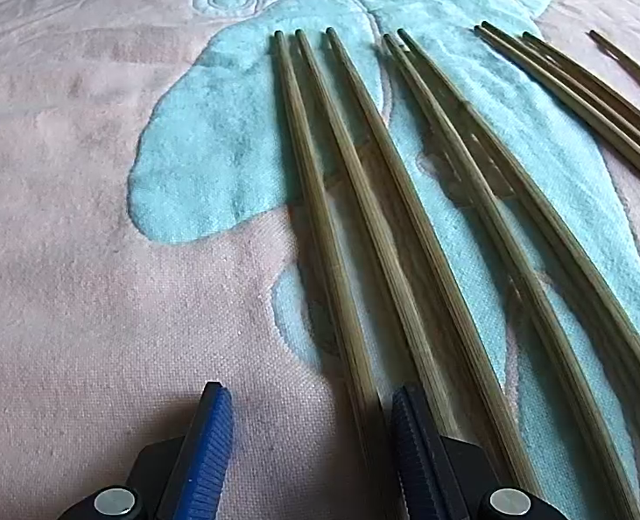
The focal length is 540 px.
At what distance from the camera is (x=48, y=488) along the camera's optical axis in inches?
4.31

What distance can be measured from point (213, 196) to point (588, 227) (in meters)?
0.13

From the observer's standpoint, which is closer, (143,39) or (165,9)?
(143,39)

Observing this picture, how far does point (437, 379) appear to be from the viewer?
0.13 meters

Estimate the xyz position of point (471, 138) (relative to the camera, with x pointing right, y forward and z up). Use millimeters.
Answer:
(57, 196, 46)

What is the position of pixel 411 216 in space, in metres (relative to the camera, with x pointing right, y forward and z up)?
(0.028, 0.166, 0.013)

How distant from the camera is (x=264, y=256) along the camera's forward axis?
158mm

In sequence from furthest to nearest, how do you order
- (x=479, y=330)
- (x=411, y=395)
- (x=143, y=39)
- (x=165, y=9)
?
(x=165, y=9), (x=143, y=39), (x=479, y=330), (x=411, y=395)

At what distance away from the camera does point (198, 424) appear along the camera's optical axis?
4.03 inches

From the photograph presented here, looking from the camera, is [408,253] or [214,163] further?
[214,163]

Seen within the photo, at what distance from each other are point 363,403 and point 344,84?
0.14 m

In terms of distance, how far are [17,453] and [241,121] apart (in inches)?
5.55

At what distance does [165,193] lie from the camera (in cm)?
17.3

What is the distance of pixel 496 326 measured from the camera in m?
0.14

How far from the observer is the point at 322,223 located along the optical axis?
0.16 metres

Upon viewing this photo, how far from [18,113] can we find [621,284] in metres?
0.25

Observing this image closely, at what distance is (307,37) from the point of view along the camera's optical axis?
0.24m

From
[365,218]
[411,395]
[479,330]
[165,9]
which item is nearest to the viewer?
[411,395]

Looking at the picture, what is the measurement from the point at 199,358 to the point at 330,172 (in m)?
0.08

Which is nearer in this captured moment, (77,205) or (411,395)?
(411,395)

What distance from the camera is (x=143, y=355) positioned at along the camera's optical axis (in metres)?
0.14

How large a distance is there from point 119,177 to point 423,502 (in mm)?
148

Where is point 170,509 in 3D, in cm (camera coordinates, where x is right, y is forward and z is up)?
(-2.3, 7.6, -3.9)
